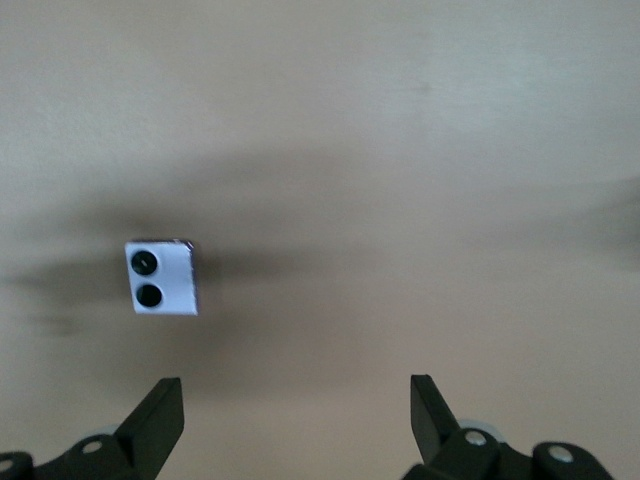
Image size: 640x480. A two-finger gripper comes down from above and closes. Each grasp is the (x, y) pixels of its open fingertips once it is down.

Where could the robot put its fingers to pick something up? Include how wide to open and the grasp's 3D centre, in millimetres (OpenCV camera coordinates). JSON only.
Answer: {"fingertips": [[124, 237], [202, 250]], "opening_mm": 90, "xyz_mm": [-177, 3, 429]}

